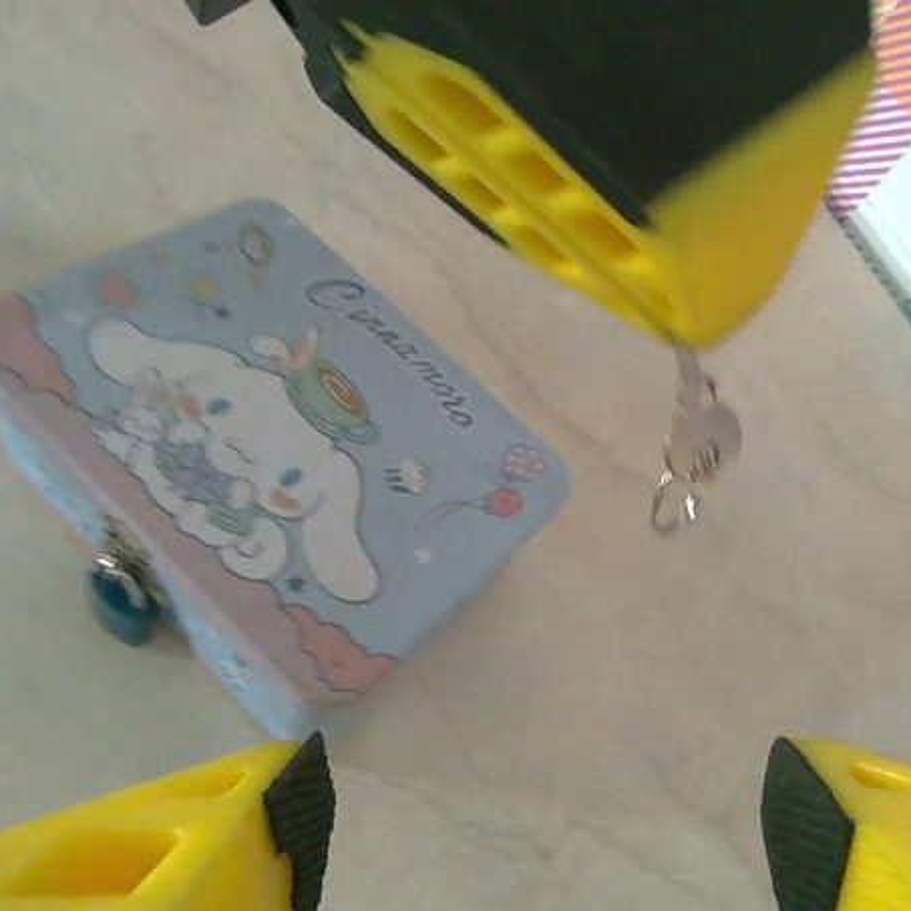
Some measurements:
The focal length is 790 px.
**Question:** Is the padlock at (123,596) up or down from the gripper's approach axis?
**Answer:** down

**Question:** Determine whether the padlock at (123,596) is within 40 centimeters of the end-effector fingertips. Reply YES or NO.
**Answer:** YES

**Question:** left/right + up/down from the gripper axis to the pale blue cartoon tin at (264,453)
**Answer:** 0.090 meters left, 0.031 meters down

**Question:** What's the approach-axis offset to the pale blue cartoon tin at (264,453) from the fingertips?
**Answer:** 0.166 meters

